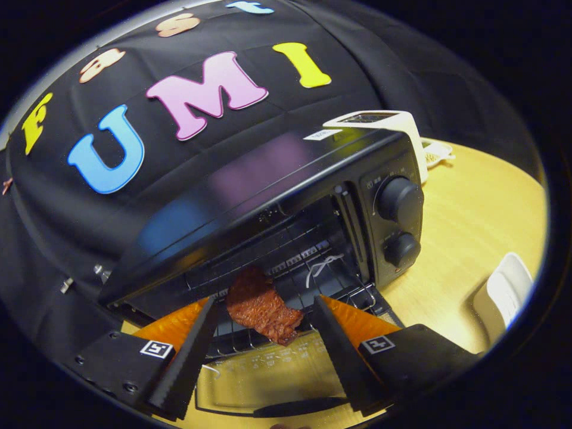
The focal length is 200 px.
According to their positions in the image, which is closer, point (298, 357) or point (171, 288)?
point (298, 357)

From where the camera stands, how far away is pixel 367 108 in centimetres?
68.9

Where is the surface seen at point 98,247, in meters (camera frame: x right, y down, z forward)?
(-0.756, 0.147, 0.504)

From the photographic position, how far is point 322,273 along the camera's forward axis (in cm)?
23.1

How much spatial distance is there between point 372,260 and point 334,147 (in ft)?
0.359

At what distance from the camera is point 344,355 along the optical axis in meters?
0.069

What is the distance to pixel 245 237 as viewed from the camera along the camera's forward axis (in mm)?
104

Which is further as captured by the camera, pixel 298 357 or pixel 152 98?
pixel 152 98

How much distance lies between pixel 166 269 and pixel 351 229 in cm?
13.0

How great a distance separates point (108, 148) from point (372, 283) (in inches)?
32.72

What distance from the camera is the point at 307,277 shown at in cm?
23.7

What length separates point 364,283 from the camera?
0.596ft

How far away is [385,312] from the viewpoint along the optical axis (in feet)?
0.496

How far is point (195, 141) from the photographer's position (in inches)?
21.76

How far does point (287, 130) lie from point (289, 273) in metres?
0.567

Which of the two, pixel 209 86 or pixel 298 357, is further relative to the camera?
pixel 209 86

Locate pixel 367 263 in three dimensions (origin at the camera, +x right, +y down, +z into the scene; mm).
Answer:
(75, 50, 162)
